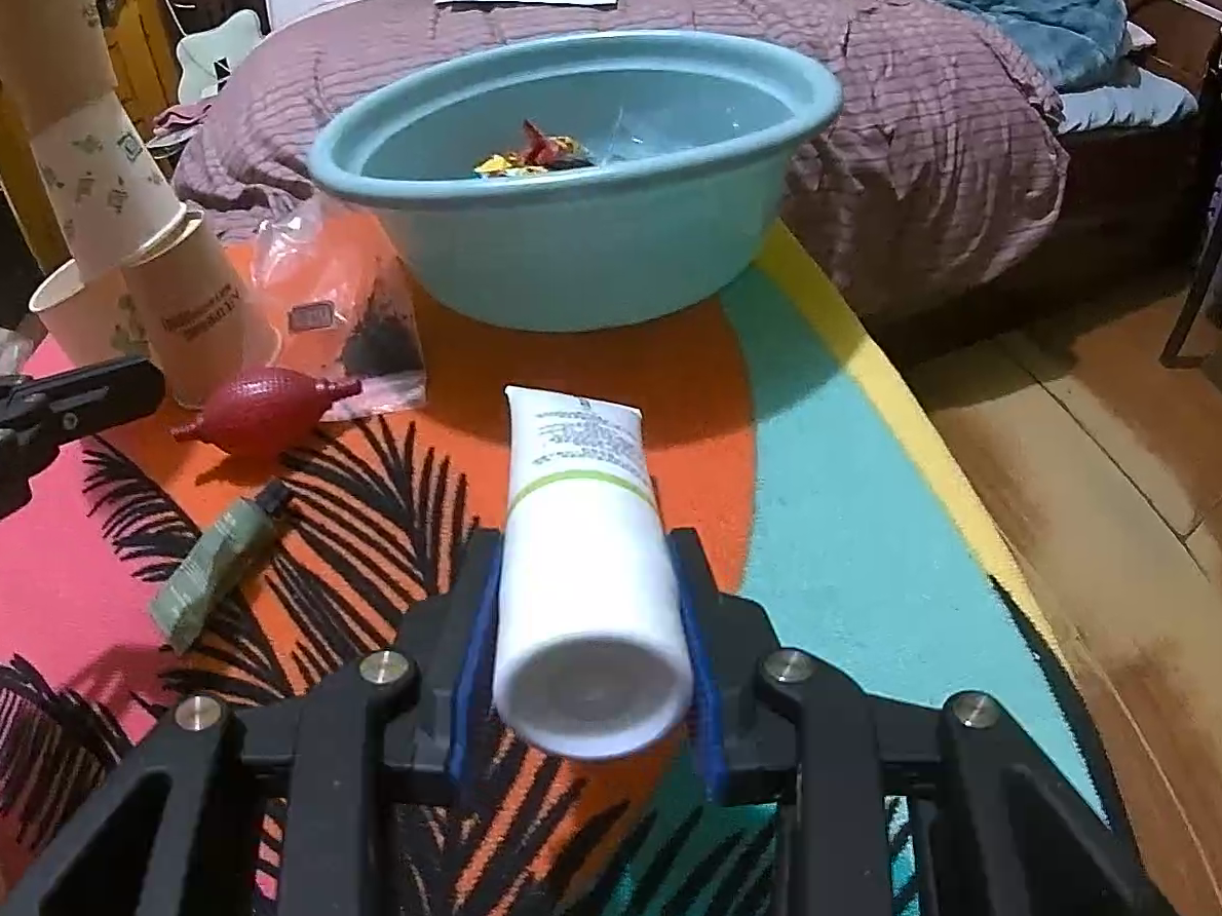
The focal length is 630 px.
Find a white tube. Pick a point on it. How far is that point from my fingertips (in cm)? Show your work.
Where the fingertips would meet: pixel (591, 559), depth ~ 12.9 cm
White tube: pixel (595, 679), depth ~ 8.6 cm
Forward = object depth - fingertip depth = 8.6 - 12.9 = -4.3 cm
Right of the fingertips ~ 0.0 cm
Down from the fingertips ~ 0.7 cm
Distance = sqrt(forward**2 + right**2 + down**2) = sqrt((-4.3)**2 + 0.0**2 + 0.7**2) = 4.4 cm
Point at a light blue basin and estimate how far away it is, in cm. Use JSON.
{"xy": [691, 123], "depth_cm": 38.3}
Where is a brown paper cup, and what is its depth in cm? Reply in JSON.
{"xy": [206, 332], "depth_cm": 27.4}
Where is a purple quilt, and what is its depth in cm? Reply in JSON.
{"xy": [937, 179], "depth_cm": 68.6}
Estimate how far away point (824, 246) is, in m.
0.70
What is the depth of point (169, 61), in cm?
171.7
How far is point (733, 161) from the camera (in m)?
0.20
